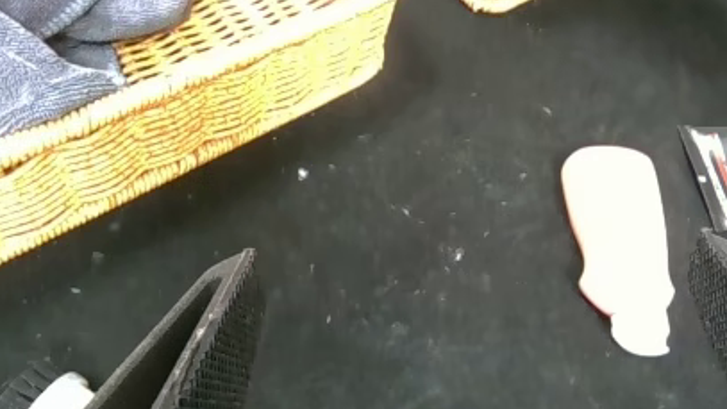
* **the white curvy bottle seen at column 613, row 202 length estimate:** 11.6 cm.
